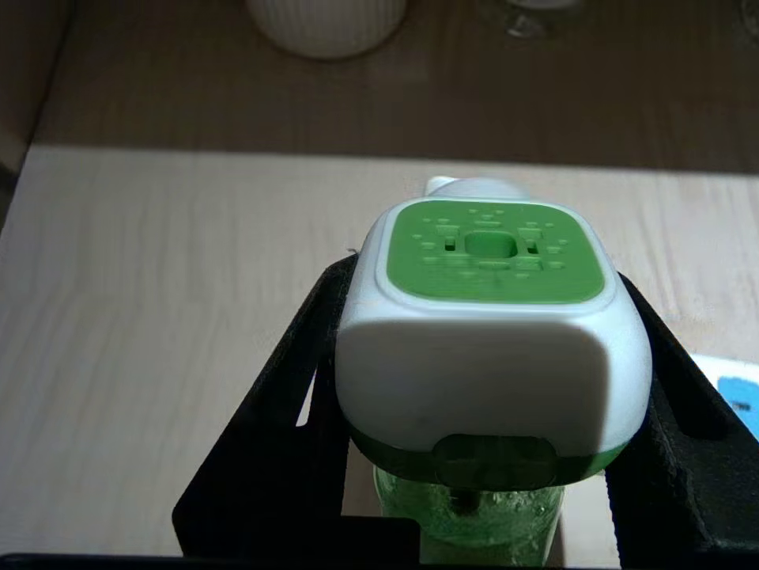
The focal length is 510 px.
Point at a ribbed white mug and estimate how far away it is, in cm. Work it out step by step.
Pixel: (321, 28)
Endpoints: (260, 29), (394, 29)
Apparent size = 394 - 260 = 134 px
True size ≈ 7.1 cm
Depth = focal length · true size / apparent size = 510 · 7.1 / 134 = 27.0 cm
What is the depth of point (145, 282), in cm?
23.6
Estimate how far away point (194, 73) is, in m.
0.273
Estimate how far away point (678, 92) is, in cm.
28.1
